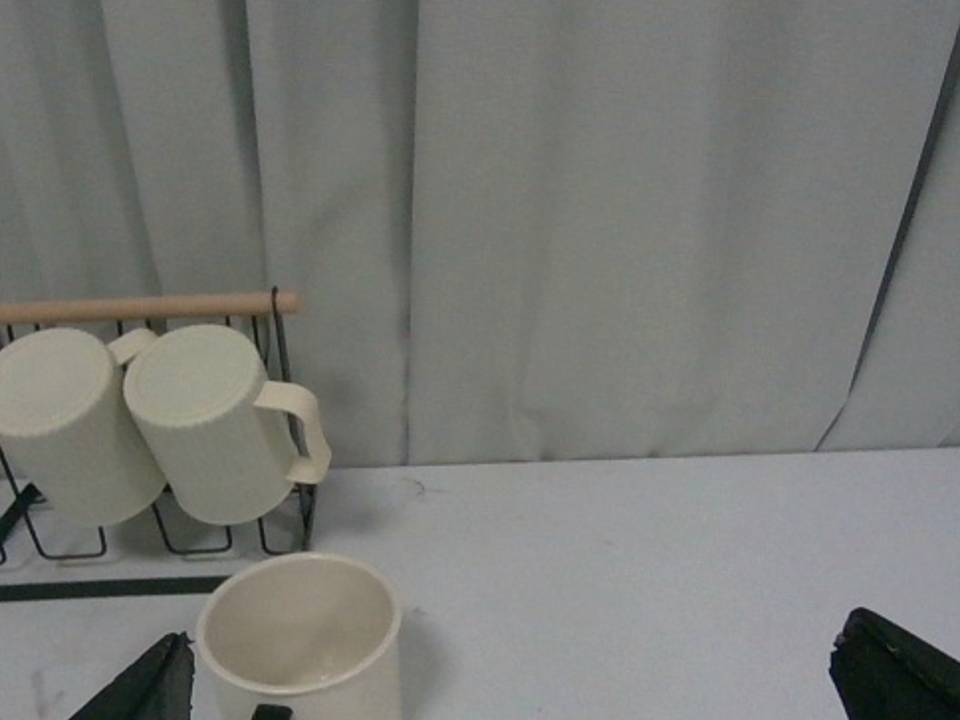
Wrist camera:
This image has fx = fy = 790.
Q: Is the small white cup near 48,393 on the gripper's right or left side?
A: Left
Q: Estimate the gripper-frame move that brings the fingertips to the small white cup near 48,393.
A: 20.3 cm left, then 10.7 cm down, then 30.0 cm forward
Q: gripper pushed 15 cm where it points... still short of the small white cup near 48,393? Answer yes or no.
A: Yes
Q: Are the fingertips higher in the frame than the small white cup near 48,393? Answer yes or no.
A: No
